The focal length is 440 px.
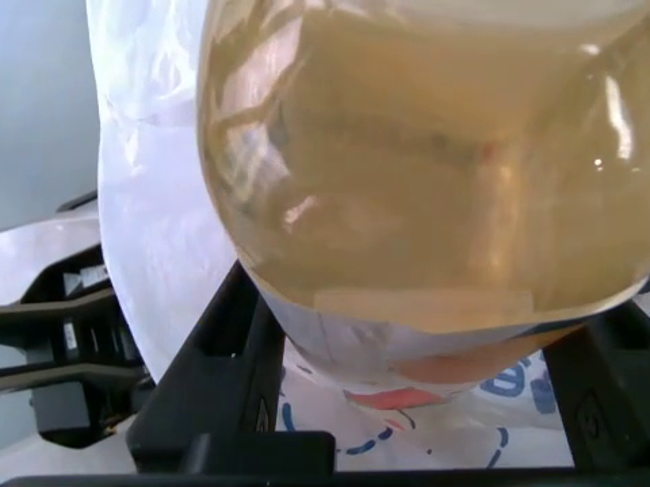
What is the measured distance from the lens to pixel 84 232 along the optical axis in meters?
0.80

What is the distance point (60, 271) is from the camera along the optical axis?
0.79 meters

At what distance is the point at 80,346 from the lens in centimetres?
68.4

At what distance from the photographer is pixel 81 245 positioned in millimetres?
791
